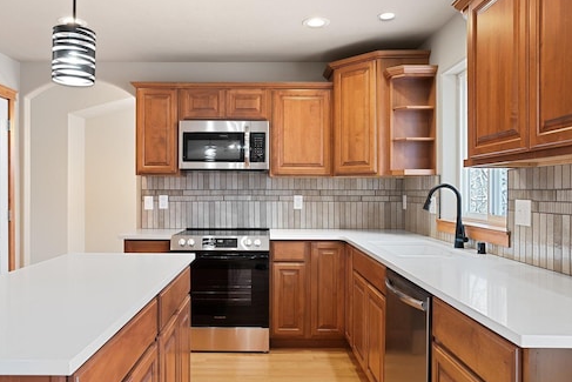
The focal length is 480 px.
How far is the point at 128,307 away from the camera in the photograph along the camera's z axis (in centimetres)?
138

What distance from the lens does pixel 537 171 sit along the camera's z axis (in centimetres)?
229

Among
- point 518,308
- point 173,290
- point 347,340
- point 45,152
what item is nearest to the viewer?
point 518,308

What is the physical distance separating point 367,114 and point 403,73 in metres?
0.40

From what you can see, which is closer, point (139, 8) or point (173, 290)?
point (173, 290)

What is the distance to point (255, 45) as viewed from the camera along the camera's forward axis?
13.1 ft

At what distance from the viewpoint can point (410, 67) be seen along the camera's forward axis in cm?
370

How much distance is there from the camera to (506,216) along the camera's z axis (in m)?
2.58

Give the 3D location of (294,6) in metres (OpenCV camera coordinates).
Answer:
(0.05, -1.20, 3.21)

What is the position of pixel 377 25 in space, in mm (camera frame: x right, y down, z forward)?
(657, -1196, 3606)

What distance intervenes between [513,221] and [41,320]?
2195 millimetres

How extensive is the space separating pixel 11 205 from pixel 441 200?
144 inches

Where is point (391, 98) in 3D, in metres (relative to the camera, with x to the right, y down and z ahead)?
(0.81, -0.71, 3.81)

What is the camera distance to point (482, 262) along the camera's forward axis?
2.42 metres

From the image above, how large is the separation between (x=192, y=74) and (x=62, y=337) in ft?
12.2

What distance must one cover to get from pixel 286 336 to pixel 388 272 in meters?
1.62

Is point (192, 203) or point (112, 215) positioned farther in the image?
point (112, 215)

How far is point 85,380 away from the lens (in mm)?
1025

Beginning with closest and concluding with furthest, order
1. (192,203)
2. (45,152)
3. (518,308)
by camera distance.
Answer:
1. (518,308)
2. (192,203)
3. (45,152)

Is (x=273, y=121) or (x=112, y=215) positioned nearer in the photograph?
(x=273, y=121)

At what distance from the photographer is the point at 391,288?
2336 millimetres

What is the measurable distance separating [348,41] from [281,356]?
2529mm

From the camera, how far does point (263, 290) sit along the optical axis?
3.74 m
